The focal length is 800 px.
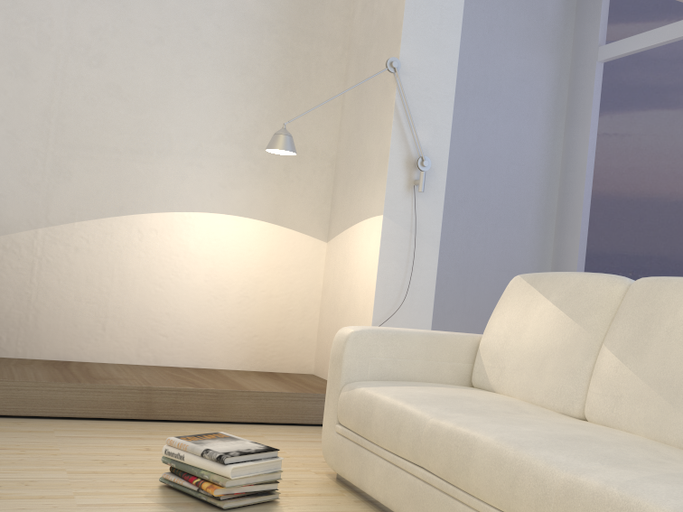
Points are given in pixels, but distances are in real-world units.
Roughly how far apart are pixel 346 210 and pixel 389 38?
0.97 m

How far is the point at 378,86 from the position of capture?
4.33 metres

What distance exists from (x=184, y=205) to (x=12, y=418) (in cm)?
149

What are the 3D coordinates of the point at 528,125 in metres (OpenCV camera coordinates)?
(1.57, -1.10, 6.74)

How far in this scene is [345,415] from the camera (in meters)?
2.90

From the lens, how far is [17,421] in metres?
3.37

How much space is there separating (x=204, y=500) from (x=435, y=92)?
252 cm

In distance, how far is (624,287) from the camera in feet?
8.83

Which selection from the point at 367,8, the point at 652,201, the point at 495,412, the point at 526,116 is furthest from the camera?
the point at 652,201

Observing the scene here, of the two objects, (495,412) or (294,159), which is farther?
(294,159)

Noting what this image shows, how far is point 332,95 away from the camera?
15.6ft

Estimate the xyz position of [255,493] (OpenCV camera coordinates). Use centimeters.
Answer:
(-28, 76, 258)

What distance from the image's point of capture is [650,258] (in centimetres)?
950

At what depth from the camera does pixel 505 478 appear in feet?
6.55

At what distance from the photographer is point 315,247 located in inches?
186

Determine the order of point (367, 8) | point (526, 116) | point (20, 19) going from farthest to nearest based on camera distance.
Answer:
point (526, 116) → point (367, 8) → point (20, 19)

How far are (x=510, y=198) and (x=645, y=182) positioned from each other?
367cm

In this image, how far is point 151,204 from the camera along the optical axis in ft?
14.2

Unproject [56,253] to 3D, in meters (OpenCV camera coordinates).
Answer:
(-1.48, -0.01, 4.15)

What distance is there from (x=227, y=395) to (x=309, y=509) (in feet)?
4.31

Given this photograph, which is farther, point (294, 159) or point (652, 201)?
point (652, 201)

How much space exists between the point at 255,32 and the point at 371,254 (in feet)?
4.84

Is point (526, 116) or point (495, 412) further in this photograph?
point (526, 116)
